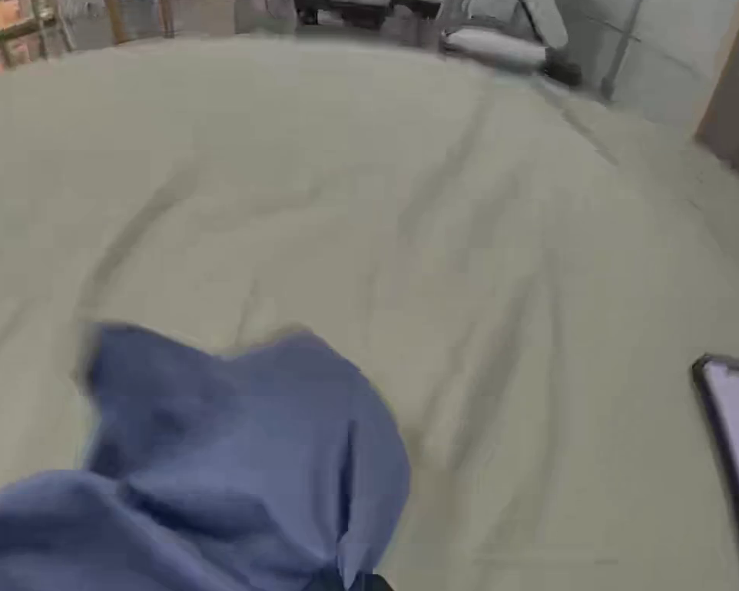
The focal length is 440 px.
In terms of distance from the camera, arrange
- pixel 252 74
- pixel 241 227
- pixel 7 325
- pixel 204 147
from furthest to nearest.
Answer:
pixel 252 74
pixel 204 147
pixel 241 227
pixel 7 325

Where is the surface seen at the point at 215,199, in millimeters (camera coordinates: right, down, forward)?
(-99, -66, 274)

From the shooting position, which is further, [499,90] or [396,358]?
[499,90]

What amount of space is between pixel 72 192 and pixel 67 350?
0.537 feet

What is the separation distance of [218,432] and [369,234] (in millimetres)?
143

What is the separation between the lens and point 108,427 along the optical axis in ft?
0.606

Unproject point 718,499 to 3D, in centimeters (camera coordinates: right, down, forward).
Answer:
(18.9, 9.4, 16.5)

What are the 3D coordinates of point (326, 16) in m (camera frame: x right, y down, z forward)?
(-0.292, -2.154, 2.944)

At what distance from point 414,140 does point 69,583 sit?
402mm

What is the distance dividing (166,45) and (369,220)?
67.0cm

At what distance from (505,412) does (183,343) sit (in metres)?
0.150

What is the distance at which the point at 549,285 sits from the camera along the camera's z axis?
0.256m

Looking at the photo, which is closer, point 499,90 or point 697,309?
point 697,309

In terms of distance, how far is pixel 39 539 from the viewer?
143 millimetres

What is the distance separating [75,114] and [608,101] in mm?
3133

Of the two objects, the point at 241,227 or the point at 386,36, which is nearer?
the point at 241,227

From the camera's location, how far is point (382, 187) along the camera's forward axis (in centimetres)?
30.6

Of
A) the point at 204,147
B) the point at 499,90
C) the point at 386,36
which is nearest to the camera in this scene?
the point at 204,147

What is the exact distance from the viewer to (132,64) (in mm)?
560

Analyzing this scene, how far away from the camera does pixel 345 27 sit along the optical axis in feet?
9.926

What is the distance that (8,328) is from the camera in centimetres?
18.0

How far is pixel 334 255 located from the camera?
244 mm

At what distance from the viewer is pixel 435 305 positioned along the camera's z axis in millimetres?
226
